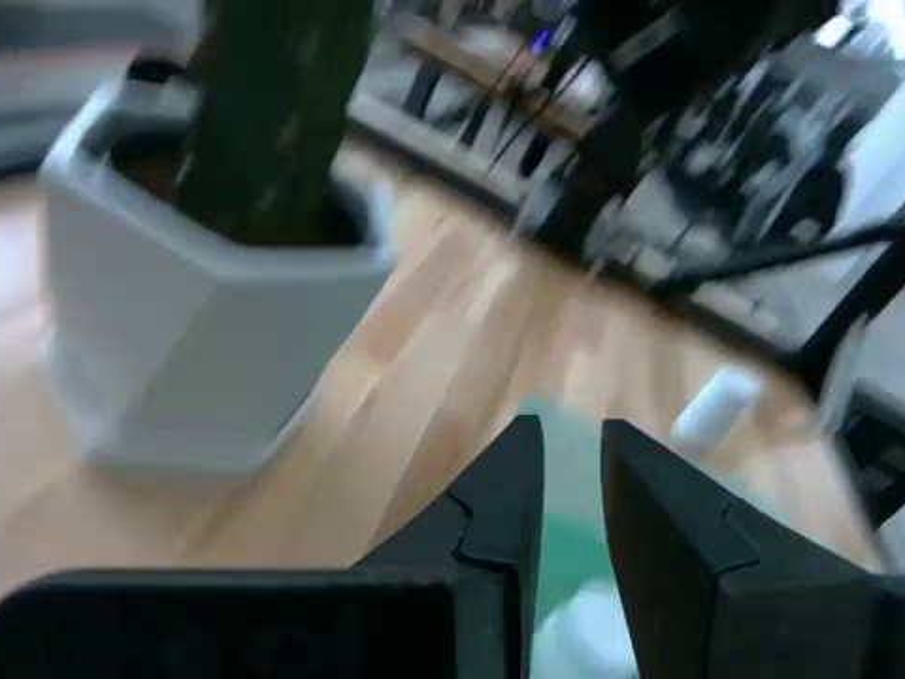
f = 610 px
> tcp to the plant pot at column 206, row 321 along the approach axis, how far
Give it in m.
roughly 0.119m
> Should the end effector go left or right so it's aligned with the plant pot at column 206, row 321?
left
